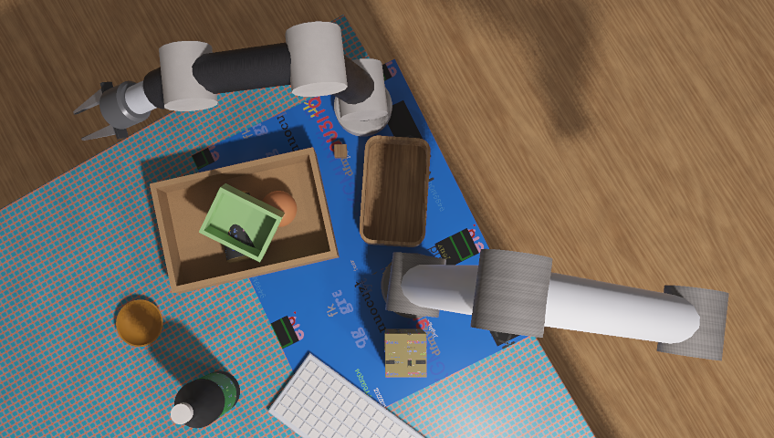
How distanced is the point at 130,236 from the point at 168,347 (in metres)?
0.218

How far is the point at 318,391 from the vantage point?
1.568 meters

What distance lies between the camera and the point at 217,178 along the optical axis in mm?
1584

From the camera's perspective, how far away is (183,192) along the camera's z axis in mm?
1612

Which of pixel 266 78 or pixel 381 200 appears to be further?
pixel 381 200

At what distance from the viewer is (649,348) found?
2485 millimetres

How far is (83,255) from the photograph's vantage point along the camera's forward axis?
1605 millimetres

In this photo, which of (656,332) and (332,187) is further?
(332,187)

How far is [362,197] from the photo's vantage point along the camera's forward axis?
1.562 meters

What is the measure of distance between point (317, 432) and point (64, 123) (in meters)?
1.449

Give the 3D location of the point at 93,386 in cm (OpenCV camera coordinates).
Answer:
(-54.0, 30.8, 158.4)

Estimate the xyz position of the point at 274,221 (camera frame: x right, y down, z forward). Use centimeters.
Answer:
(-20.2, 0.4, 154.0)

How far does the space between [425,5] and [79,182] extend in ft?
4.313

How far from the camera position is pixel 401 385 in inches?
62.34

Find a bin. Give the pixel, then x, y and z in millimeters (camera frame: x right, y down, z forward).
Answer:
(243, 215), at (-257, -6, 1538)

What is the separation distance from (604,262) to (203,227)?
4.583 feet

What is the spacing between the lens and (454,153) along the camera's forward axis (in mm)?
2536

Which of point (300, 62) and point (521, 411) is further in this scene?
point (521, 411)
